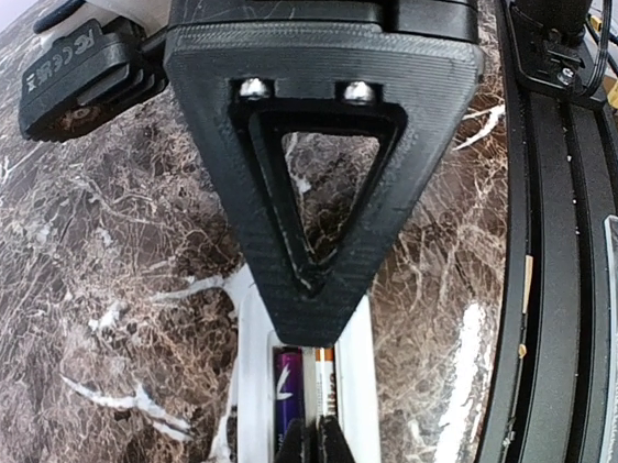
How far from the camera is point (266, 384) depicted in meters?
0.121

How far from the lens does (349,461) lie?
6.8 centimetres

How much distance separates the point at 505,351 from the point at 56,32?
20.2cm

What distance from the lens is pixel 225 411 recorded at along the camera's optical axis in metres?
0.134

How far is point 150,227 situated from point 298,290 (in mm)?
121

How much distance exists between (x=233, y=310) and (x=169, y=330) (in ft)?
0.099

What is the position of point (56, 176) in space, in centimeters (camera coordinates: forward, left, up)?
(21.0, 16.7, 3.7)

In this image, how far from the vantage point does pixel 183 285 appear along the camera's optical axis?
16.3cm

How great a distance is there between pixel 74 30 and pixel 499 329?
192 millimetres

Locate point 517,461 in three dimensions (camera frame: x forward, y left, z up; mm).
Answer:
(111, -81, -88)

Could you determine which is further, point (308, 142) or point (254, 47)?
point (308, 142)

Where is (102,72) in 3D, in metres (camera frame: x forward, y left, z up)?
(0.092, 0.060, 0.046)

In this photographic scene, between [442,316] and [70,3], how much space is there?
0.579ft

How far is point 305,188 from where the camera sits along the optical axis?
184 millimetres

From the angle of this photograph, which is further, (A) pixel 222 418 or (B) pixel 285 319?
(A) pixel 222 418

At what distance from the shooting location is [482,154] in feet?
0.610

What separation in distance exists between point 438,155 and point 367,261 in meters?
0.029

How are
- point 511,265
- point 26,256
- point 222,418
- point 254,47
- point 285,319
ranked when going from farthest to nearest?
point 26,256 → point 511,265 → point 222,418 → point 285,319 → point 254,47

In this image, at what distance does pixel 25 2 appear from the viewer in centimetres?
46.6

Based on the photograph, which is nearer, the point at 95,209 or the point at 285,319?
the point at 285,319

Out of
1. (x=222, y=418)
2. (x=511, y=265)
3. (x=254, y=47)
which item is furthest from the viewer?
(x=511, y=265)

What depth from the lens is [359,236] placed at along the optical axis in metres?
0.083

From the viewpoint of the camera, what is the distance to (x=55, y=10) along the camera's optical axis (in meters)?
0.087
